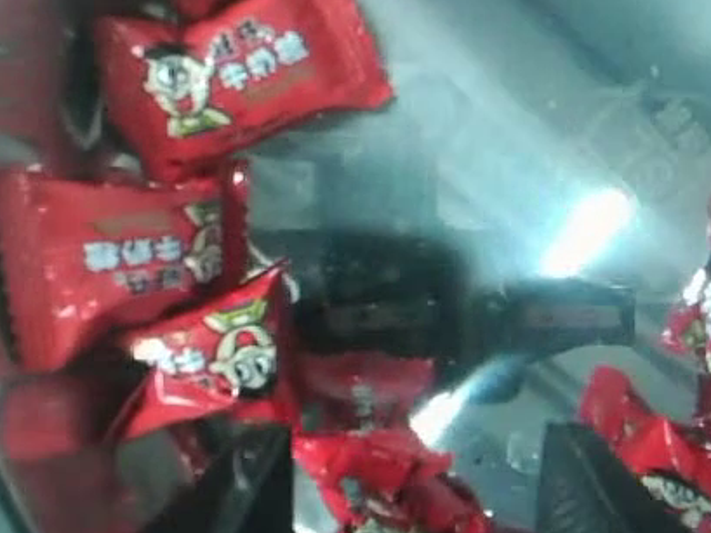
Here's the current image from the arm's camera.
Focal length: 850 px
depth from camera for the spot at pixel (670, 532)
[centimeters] 8.7
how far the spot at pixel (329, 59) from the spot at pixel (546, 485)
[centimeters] 7.4
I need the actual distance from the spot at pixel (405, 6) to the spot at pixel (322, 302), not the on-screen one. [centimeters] 5.5
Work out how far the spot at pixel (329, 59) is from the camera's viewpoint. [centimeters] 13.9
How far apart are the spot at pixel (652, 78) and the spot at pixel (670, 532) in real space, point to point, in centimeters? 9.7
